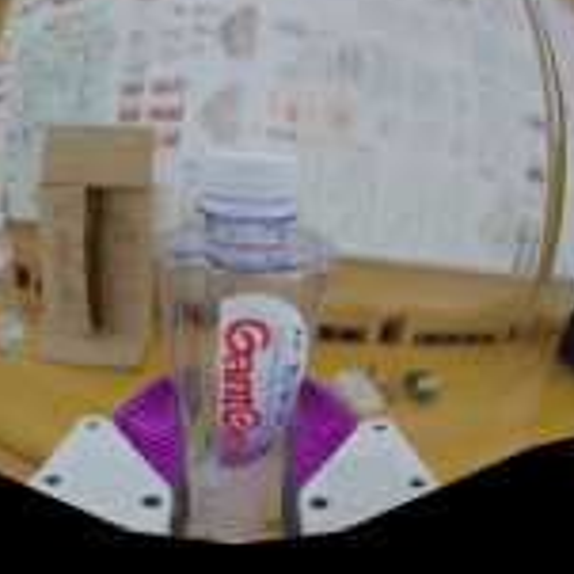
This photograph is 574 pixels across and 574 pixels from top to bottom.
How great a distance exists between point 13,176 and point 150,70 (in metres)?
0.480

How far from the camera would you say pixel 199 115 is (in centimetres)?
61.7

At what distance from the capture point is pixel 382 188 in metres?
0.681

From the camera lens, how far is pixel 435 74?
60.3 cm

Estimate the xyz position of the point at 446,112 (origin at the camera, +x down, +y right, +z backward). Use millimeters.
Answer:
(-384, 392, -632)

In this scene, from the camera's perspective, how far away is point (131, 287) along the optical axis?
1.871 ft

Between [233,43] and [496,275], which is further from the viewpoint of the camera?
[496,275]

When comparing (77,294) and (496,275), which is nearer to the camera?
(77,294)

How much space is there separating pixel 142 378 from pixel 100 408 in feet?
0.341

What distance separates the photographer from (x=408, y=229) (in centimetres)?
71.2

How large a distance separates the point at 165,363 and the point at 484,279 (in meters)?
0.792

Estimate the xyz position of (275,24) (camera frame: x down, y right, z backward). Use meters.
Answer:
(-0.564, -0.002, -0.560)

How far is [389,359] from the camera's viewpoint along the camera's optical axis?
0.697 m

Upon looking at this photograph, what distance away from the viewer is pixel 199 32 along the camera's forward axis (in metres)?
0.556

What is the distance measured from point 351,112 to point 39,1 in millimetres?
950

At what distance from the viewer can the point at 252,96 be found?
611mm

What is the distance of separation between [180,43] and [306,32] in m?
0.284

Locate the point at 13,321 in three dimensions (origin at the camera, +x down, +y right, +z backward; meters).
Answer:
(0.097, -0.571, -0.527)

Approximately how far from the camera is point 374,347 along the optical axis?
2.431 ft

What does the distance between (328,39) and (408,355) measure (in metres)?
0.724
